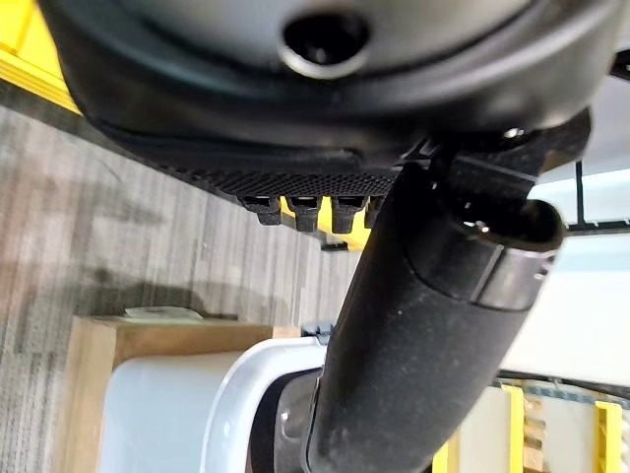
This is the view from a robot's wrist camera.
**Question:** From where the camera stands, is the spot at pixel (306, 57) or the spot at pixel (254, 234) closer? Answer in a sentence.
**Answer:** Of the spot at pixel (306, 57) and the spot at pixel (254, 234), the shallower in depth is the spot at pixel (306, 57).

**Question:** Depth to the spot at pixel (164, 294), please. Answer in a sentence.
**Answer:** Relative to the camera, the spot at pixel (164, 294) sits at a depth of 604 mm.

**Question:** Say how far the spot at pixel (164, 294) is from the spot at pixel (116, 359). Answer in a sentence.
**Answer:** The 3D distance between the spot at pixel (164, 294) and the spot at pixel (116, 359) comes to 200 mm.

**Question:** Give the depth of the spot at pixel (60, 219) relative to the camera. Answer in a sentence.
**Answer:** From where the picture was taken, the spot at pixel (60, 219) is about 471 mm away.

